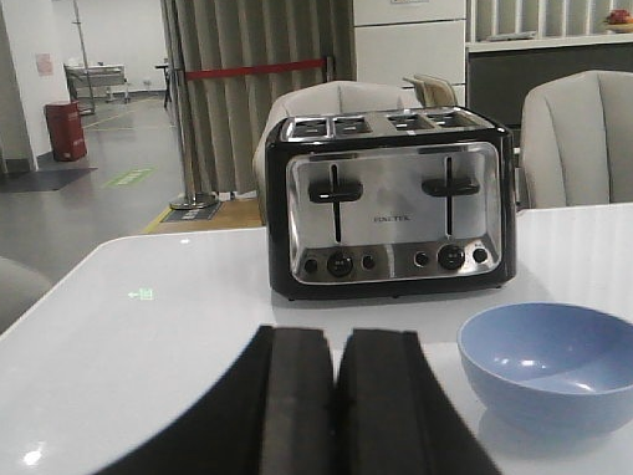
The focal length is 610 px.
1. Tell me which of the point at (184,450) and the blue bowl at (559,367) sits nearer to the lens.
A. the point at (184,450)
B. the blue bowl at (559,367)
A
2. Tell me the distance from the camera to the point at (292,396).
A. 2.4 centimetres
B. 4.7 centimetres
C. 9.3 centimetres
D. 18.5 centimetres
C
3. The point at (601,190) is less than 60 centimetres from camera, true?
A. No
B. Yes
A
4. What distance separates the point at (258,473) from the camera?
A. 2.2 centimetres
B. 4.1 centimetres
C. 7.7 centimetres
C
